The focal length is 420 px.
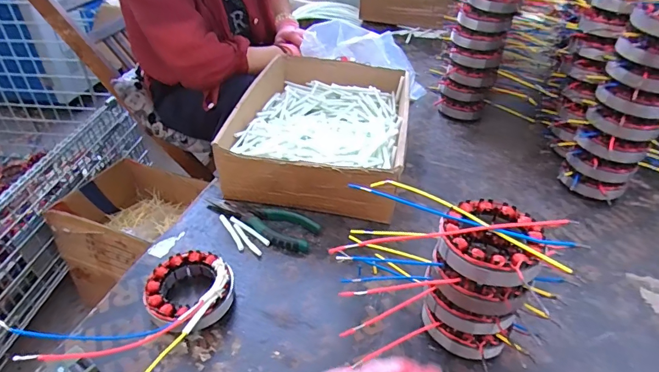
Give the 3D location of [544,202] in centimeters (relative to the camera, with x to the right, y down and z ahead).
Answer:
(31.4, 2.4, 61.0)

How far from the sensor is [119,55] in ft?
3.497

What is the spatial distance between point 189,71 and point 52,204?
49.9 cm

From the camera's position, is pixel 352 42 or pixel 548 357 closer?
pixel 548 357

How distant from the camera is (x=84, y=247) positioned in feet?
3.014

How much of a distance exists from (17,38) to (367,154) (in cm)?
112.8

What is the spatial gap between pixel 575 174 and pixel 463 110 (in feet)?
0.751

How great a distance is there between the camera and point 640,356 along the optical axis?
41.2 cm

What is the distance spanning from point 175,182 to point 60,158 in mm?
266

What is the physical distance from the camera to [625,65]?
51.3 centimetres

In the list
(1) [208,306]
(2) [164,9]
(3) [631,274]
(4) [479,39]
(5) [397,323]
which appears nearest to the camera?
(1) [208,306]

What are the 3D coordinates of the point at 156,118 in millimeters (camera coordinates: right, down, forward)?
(-421, -165, 1015)

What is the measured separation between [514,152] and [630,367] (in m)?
0.389

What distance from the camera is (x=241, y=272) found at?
47.6 cm

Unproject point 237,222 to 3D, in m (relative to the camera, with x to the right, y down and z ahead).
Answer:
(-0.117, 0.046, 0.530)

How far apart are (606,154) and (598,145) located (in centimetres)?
1.6

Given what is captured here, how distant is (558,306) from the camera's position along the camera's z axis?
46.3 cm

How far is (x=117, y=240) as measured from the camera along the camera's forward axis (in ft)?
2.889

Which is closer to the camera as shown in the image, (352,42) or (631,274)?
(631,274)

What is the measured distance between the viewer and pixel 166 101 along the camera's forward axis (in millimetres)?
951

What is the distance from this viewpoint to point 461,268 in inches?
13.69

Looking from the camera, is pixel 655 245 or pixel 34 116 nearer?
pixel 655 245

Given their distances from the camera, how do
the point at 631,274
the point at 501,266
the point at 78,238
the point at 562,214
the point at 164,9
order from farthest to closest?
the point at 78,238 → the point at 164,9 → the point at 562,214 → the point at 631,274 → the point at 501,266
